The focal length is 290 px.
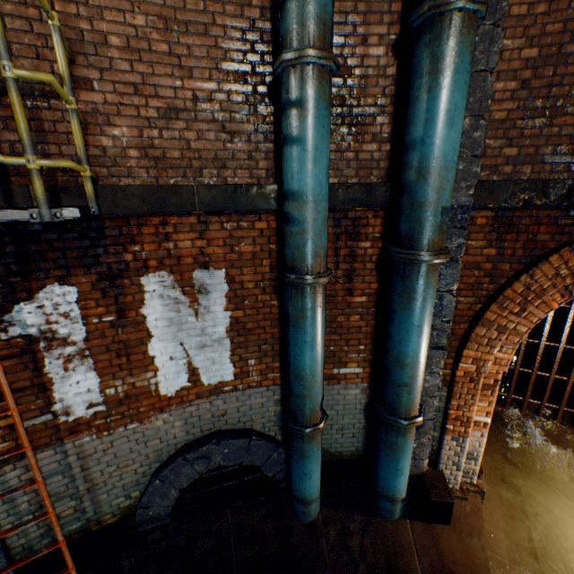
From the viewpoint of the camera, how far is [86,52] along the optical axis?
8.27 feet

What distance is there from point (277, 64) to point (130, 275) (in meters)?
2.56

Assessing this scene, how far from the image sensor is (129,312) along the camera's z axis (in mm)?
3240

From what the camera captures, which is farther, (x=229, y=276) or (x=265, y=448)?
(x=265, y=448)

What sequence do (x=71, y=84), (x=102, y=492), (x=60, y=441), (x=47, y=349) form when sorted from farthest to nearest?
(x=102, y=492) > (x=60, y=441) > (x=47, y=349) > (x=71, y=84)

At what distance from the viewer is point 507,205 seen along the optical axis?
128 inches

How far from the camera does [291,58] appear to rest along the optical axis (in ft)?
8.09

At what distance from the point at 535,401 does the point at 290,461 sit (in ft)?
19.7

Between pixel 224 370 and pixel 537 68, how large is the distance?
192 inches

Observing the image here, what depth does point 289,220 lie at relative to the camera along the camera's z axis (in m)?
2.97

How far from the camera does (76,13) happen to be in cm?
243

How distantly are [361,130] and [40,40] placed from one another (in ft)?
9.92

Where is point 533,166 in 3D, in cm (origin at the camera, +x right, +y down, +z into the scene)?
(273, -134, 318)

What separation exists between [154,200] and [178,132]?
734 mm

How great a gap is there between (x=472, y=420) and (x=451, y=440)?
1.52 ft

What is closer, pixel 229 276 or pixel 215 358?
pixel 229 276

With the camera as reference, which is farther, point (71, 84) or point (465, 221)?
point (465, 221)

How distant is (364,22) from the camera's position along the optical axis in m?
2.93

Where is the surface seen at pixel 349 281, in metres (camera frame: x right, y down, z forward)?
(0.82, -0.08, 3.76)

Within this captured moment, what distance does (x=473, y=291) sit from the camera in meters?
3.70

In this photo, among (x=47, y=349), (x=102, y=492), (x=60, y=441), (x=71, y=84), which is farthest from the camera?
(x=102, y=492)

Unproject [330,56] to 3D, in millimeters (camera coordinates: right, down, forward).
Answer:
(374, -1988, 2471)

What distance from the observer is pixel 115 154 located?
2.80 metres
